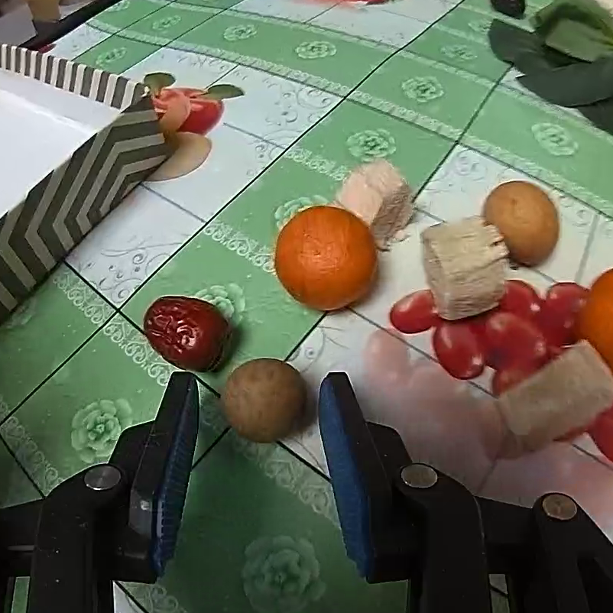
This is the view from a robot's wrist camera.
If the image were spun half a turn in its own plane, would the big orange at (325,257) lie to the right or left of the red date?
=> Left.
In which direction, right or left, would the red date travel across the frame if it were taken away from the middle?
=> Left.
